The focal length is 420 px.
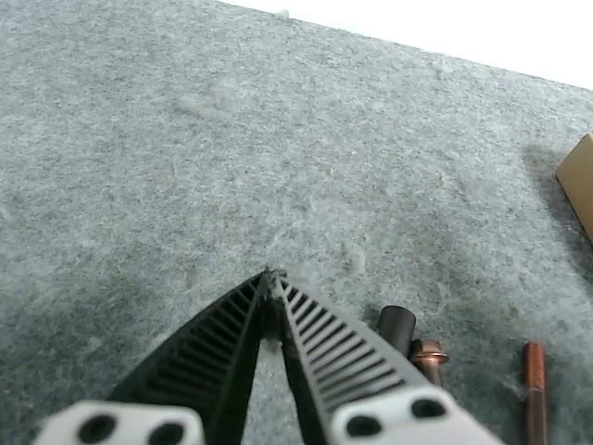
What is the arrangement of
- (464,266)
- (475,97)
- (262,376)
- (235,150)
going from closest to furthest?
1. (262,376)
2. (464,266)
3. (235,150)
4. (475,97)

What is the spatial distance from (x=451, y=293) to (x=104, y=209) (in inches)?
7.60

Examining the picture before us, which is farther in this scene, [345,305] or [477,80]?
[477,80]

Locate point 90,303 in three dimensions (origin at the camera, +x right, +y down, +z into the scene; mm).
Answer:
(-93, 37, 188)

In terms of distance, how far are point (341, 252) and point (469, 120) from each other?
0.629ft

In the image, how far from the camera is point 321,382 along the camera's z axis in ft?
0.28

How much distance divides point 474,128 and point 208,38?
23.0 cm

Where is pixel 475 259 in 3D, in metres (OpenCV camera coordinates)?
(0.108, 0.022, 0.251)

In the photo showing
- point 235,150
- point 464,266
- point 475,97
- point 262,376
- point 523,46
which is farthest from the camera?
point 523,46

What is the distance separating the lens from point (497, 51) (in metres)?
0.41

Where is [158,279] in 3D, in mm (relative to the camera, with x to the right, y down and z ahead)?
(-66, 28, 202)

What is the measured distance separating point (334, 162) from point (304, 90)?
0.08 meters

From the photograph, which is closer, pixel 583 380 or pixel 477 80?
pixel 583 380

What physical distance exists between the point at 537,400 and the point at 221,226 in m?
0.18

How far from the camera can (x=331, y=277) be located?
0.728 ft

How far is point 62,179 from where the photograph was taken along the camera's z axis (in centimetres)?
22.8

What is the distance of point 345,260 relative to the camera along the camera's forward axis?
231 mm

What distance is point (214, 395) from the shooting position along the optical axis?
0.277 feet

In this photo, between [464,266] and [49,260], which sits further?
[464,266]

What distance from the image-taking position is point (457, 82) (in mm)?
381

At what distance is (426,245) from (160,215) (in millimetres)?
154

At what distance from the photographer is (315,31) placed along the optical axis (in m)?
0.39

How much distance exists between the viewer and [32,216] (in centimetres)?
21.0
